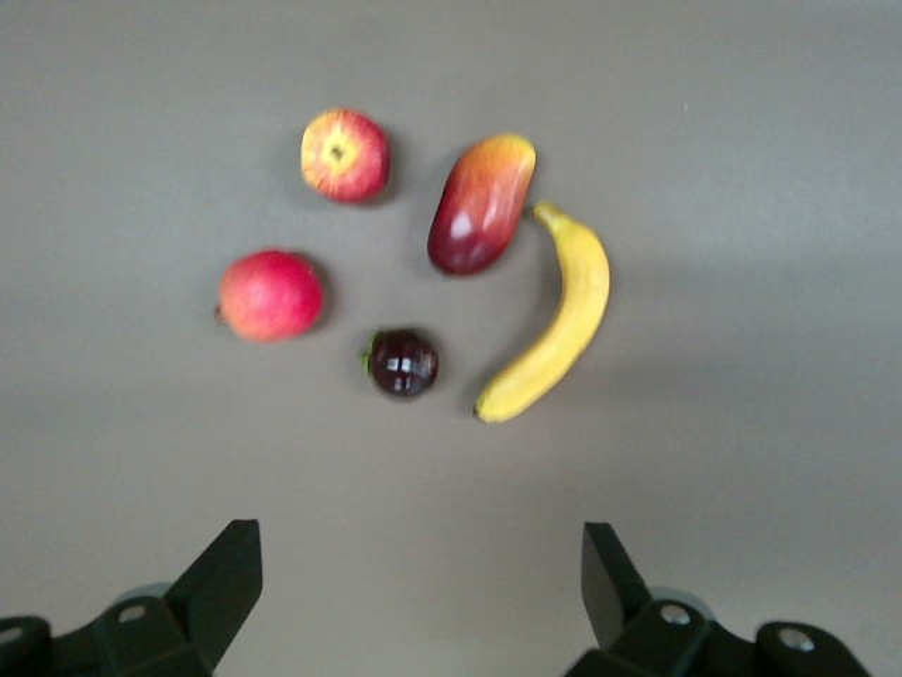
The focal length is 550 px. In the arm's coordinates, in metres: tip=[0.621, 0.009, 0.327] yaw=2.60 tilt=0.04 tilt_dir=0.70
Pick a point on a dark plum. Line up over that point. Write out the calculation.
Dark plum: pixel (403, 361)
Where the gripper would land: (449, 366)
Error right in the picture ~ -0.035 m
Error up in the picture ~ 0.014 m
Picture right, in the arm's axes = (cos(yaw), sin(yaw)) = (cos(2.60), sin(2.60)) = (-0.857, 0.516)
Picture up, in the arm's axes = (-sin(yaw), cos(yaw)) = (-0.516, -0.857)
Move = error right * picture right + error up * picture up = -0.035 * (-0.857, 0.516) + 0.014 * (-0.516, -0.857) = (0.023, -0.030) m
New position = tip + move = (0.621, 0.009) + (0.023, -0.030) = (0.644, -0.021) m
Length of the move = sqrt(0.023**2 + (-0.030)**2) = 0.038 m
Lined up before moving (within 0.02 m)? 0.038 >= 0.02, so no
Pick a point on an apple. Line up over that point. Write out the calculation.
Apple: pixel (343, 157)
Where the gripper would land: (449, 366)
Error right in the picture ~ -0.073 m
Error up in the picture ~ 0.171 m
Picture right, in the arm's axes = (cos(yaw), sin(yaw)) = (cos(2.60), sin(2.60)) = (-0.857, 0.516)
Picture up, in the arm's axes = (-sin(yaw), cos(yaw)) = (-0.516, -0.857)
Move = error right * picture right + error up * picture up = -0.073 * (-0.857, 0.516) + 0.171 * (-0.516, -0.857) = (-0.026, -0.184) m
New position = tip + move = (0.621, 0.009) + (-0.026, -0.184) = (0.595, -0.175) m
Length of the move = sqrt((-0.026)**2 + (-0.184)**2) = 0.186 m
Lined up before moving (within 0.02 m)? 0.186 >= 0.02, so no
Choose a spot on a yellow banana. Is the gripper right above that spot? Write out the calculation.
Yellow banana: pixel (558, 318)
Where the gripper would land: (449, 366)
Error right in the picture ~ 0.093 m
Error up in the picture ~ 0.044 m
Picture right, in the arm's axes = (cos(yaw), sin(yaw)) = (cos(2.60), sin(2.60)) = (-0.857, 0.516)
Picture up, in the arm's axes = (-sin(yaw), cos(yaw)) = (-0.516, -0.857)
Move = error right * picture right + error up * picture up = 0.093 * (-0.857, 0.516) + 0.044 * (-0.516, -0.857) = (-0.102, 0.010) m
New position = tip + move = (0.621, 0.009) + (-0.102, 0.010) = (0.519, 0.019) m
Length of the move = sqrt((-0.102)**2 + 0.010**2) = 0.102 m
Lined up (within 0.02 m)? 0.102 >= 0.02, so no
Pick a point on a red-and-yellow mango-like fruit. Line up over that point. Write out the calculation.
Red-and-yellow mango-like fruit: pixel (484, 200)
Where the gripper would land: (449, 366)
Error right in the picture ~ 0.031 m
Error up in the picture ~ 0.137 m
Picture right, in the arm's axes = (cos(yaw), sin(yaw)) = (cos(2.60), sin(2.60)) = (-0.857, 0.516)
Picture up, in the arm's axes = (-sin(yaw), cos(yaw)) = (-0.516, -0.857)
Move = error right * picture right + error up * picture up = 0.031 * (-0.857, 0.516) + 0.137 * (-0.516, -0.857) = (-0.097, -0.101) m
New position = tip + move = (0.621, 0.009) + (-0.097, -0.101) = (0.524, -0.092) m
Length of the move = sqrt((-0.097)**2 + (-0.101)**2) = 0.140 m
Lined up before moving (within 0.02 m)? 0.140 >= 0.02, so no
